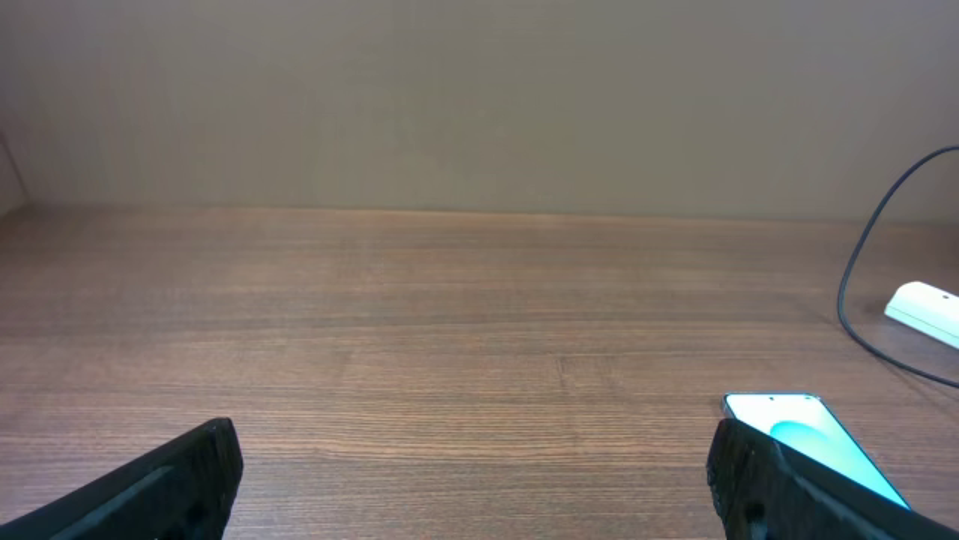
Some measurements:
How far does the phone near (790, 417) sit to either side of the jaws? 8 in to the right.
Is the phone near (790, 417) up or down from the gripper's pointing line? Down.
